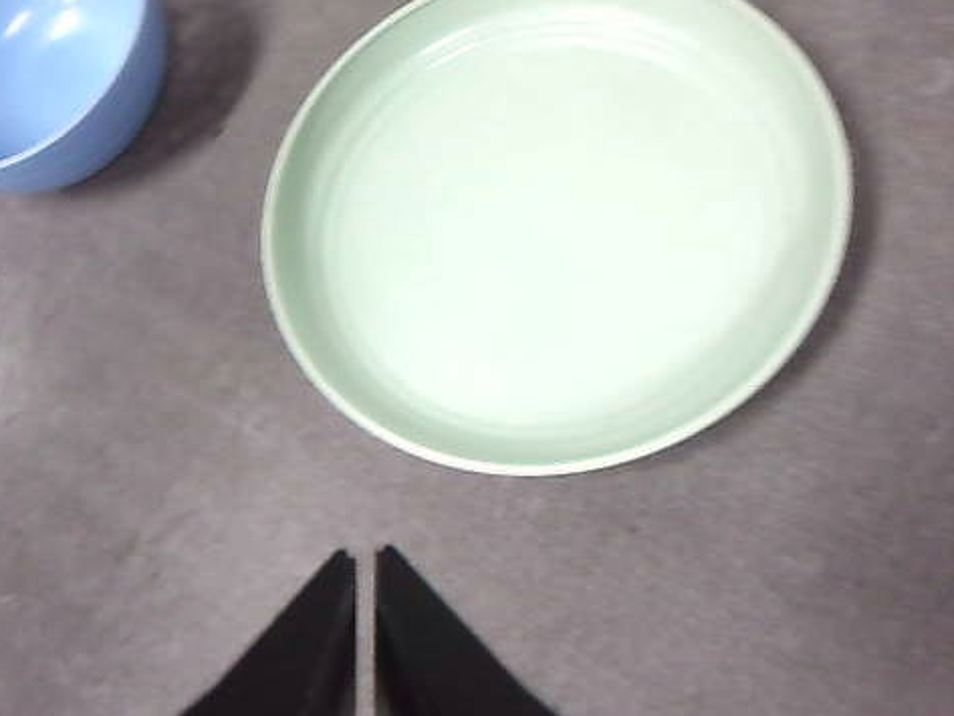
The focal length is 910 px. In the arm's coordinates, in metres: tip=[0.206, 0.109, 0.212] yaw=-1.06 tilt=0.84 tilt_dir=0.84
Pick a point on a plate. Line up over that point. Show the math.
Plate: at (557, 212)
Going straight down, the gripper lands at: (564, 686)
Offset right in the picture ~ 0.013 m
Offset up in the picture ~ 0.167 m
Picture right, in the arm's axes = (cos(yaw), sin(yaw)) = (cos(-1.06), sin(-1.06)) = (0.489, -0.872)
Picture up, in the arm's axes = (-sin(yaw), cos(yaw)) = (0.872, 0.489)
Move = offset right * picture right + offset up * picture up = 0.013 * (0.489, -0.872) + 0.167 * (0.872, 0.489) = (0.152, 0.070) m
Target = tip + move = (0.206, 0.109) + (0.152, 0.070) = (0.358, 0.179) m
Length of the move = sqrt(0.152**2 + 0.070**2) = 0.167 m
Lined up before the move (within 0.02 m)? 0.167 >= 0.02, so no
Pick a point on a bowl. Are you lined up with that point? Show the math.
Bowl: at (15, 45)
Going straight down, the gripper lands at: (564, 686)
Offset right in the picture ~ -0.231 m
Offset up in the picture ~ 0.292 m
Picture right, in the arm's axes = (cos(yaw), sin(yaw)) = (cos(-1.06), sin(-1.06)) = (0.489, -0.872)
Picture up, in the arm's axes = (-sin(yaw), cos(yaw)) = (0.872, 0.489)
Move = offset right * picture right + offset up * picture up = -0.231 * (0.489, -0.872) + 0.292 * (0.872, 0.489) = (0.142, 0.344) m
Target = tip + move = (0.206, 0.109) + (0.142, 0.344) = (0.348, 0.453) m
Length of the move = sqrt(0.142**2 + 0.344**2) = 0.372 m
Lined up (within 0.02 m)? 0.372 >= 0.02, so no
